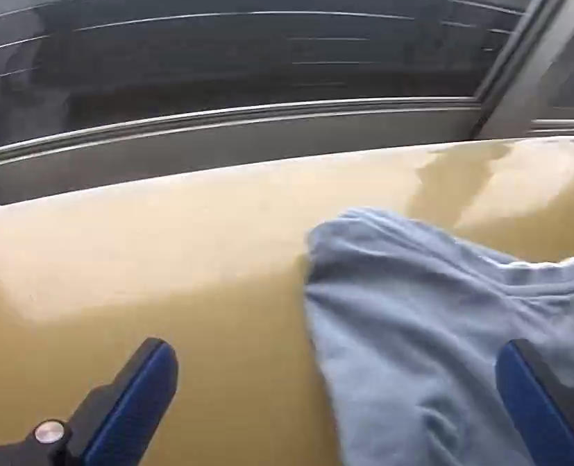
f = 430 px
Quick one: depth of the tan table located at (169, 274)? -> Measured from the camera, the tan table located at (169, 274) is 20.5 centimetres away.
Quick one: depth of the spot at (375, 361)? -> Measured from the camera, the spot at (375, 361) is 17.7 centimetres away.
Quick one: depth of the spot at (403, 234)? -> Measured from the camera, the spot at (403, 234) is 20.2 centimetres away.
